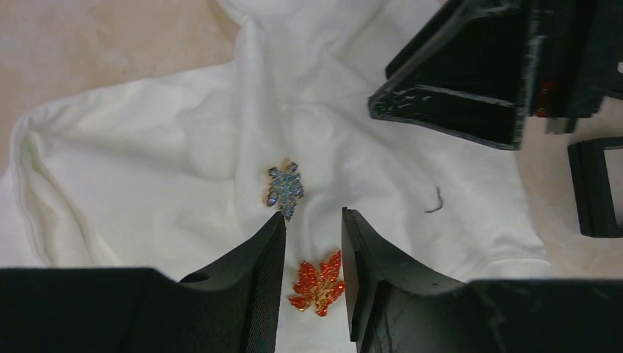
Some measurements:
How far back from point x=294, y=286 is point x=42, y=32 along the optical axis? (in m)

0.055

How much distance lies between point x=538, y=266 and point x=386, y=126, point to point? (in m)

0.151

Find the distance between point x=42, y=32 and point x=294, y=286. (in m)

0.295

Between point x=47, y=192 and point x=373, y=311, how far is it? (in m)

0.245

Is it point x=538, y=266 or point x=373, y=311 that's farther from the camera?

point x=538, y=266

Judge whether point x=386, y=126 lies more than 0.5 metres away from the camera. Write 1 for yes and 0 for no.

0

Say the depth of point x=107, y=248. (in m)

0.223

